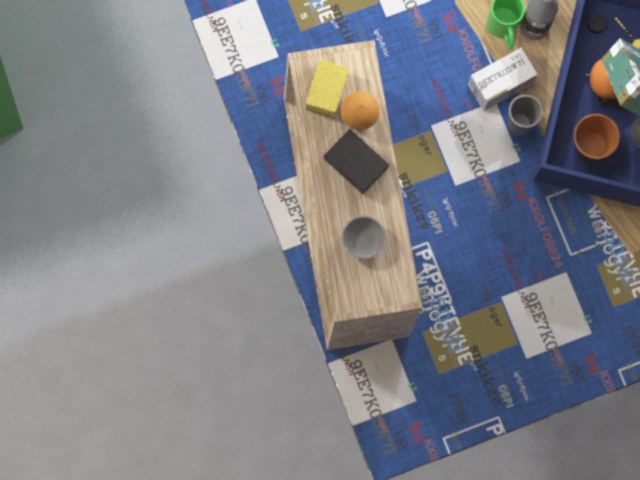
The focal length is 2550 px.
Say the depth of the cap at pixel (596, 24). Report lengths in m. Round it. 5.1 meters.
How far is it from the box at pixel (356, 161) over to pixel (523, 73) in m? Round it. 0.5 meters.
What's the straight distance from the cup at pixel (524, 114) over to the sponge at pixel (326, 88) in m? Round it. 0.5 meters.
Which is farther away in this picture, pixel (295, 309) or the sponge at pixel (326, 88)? Pixel (295, 309).
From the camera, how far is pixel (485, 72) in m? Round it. 5.0 meters.
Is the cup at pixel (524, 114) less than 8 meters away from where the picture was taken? Yes.
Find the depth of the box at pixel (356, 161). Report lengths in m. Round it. 4.6 meters.
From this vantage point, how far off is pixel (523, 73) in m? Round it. 5.0 meters.
